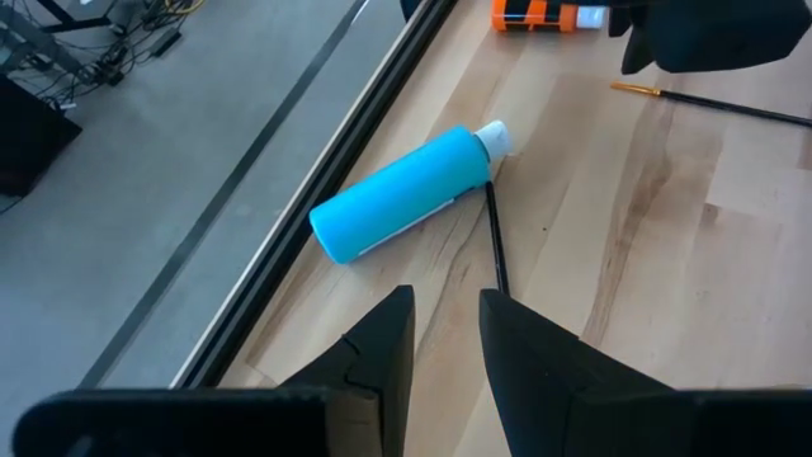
Operator: The teal bottle at (404, 194) is to the right of the end effector, true?
Robot: no
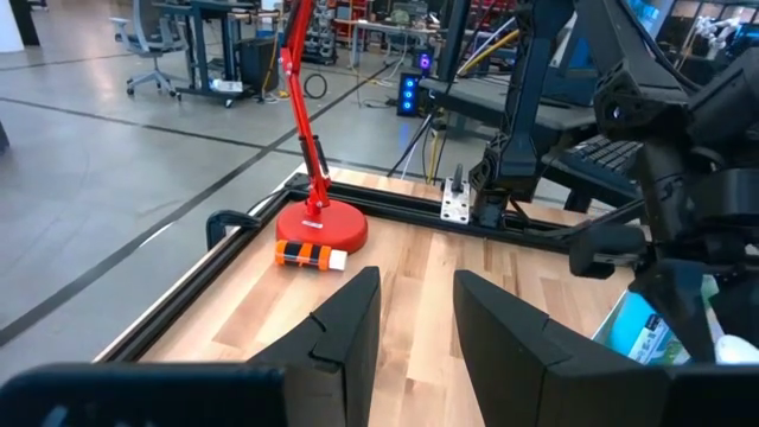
Operator: The orange bottle at (312, 256) is to the right of the end effector, true?
Robot: no
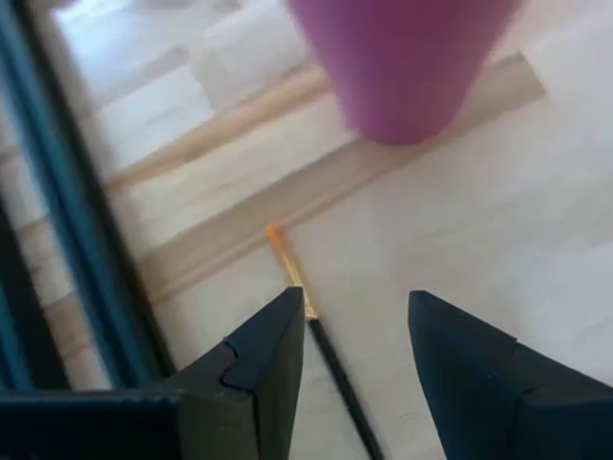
Operator: The thin dark paintbrush at (313, 323) is to the right of the end effector, true?
Robot: no
